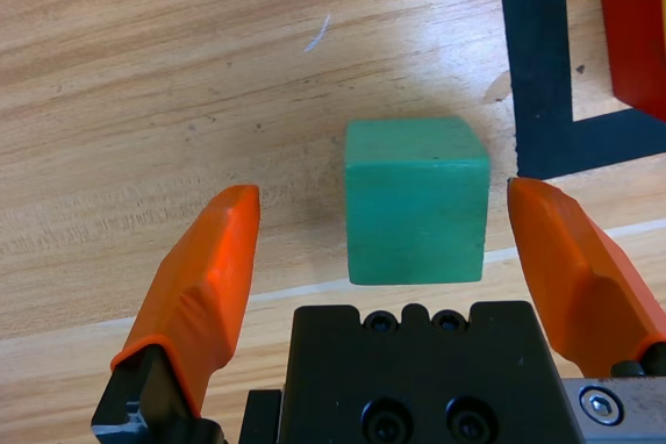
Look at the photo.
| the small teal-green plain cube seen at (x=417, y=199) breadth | 1.6 inches |
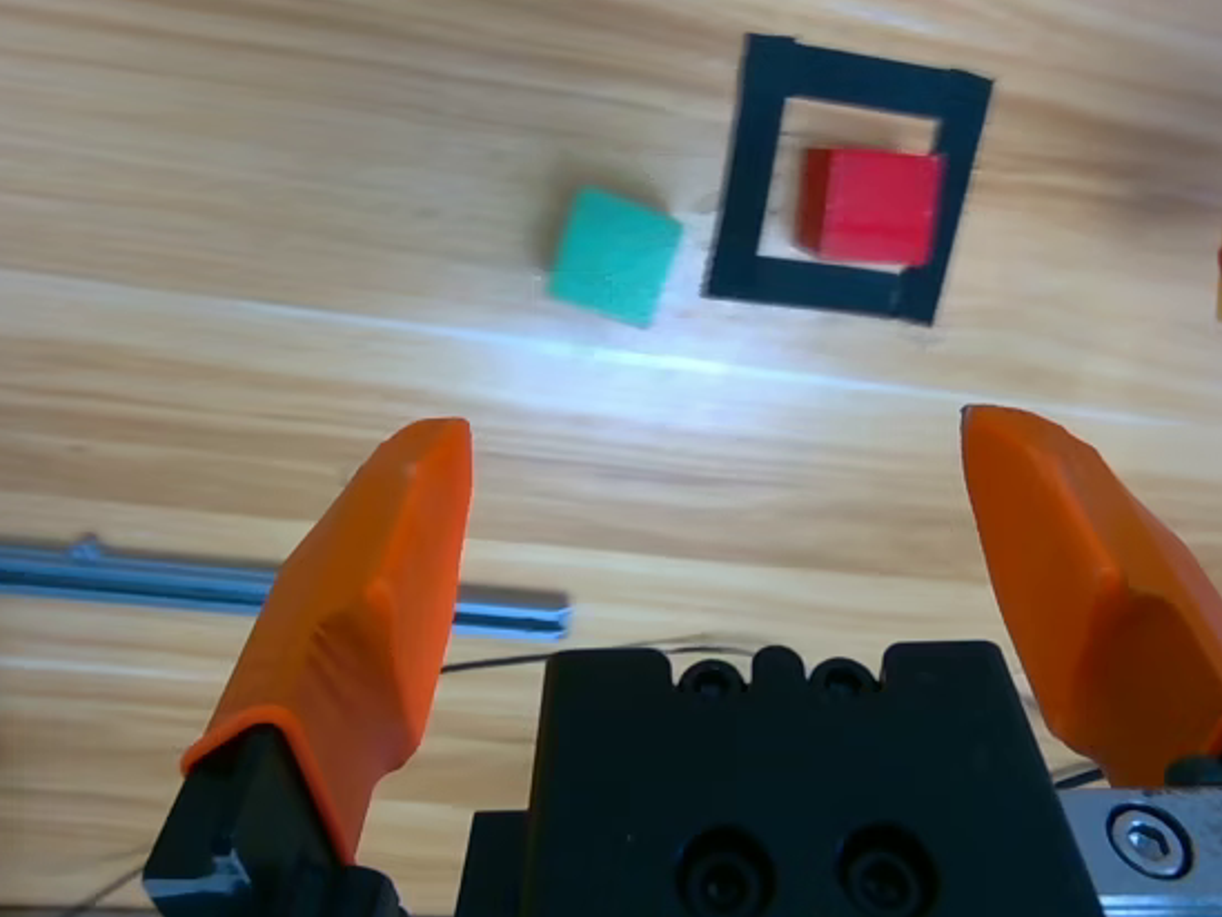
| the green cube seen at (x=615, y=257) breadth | 1.6 inches |
